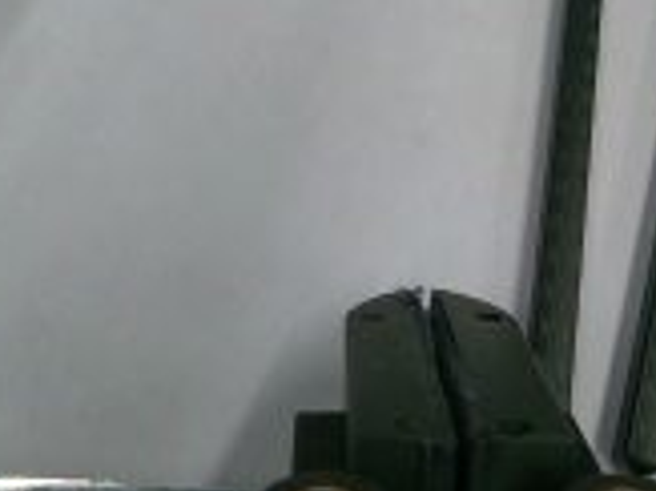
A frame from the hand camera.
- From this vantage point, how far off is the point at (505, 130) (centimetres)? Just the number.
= 12.6
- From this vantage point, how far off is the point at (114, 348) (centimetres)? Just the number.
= 11.5
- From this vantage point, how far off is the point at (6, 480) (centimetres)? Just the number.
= 8.7
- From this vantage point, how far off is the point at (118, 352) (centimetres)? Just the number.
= 11.5
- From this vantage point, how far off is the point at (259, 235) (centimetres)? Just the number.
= 12.1
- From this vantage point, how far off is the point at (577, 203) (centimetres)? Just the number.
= 12.1
